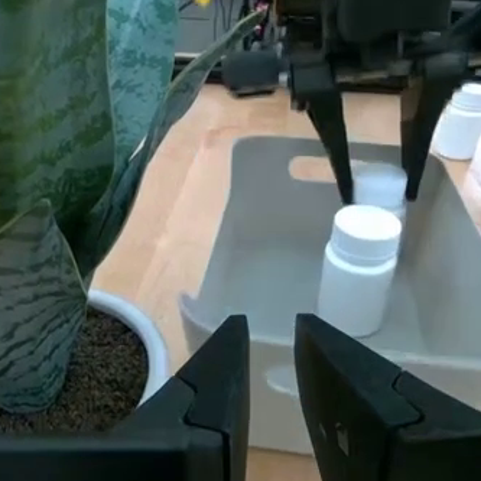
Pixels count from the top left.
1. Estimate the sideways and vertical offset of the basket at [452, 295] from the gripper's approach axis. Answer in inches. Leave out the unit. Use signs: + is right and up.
4.4, -2.1
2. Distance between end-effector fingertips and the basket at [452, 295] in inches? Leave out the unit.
7.1
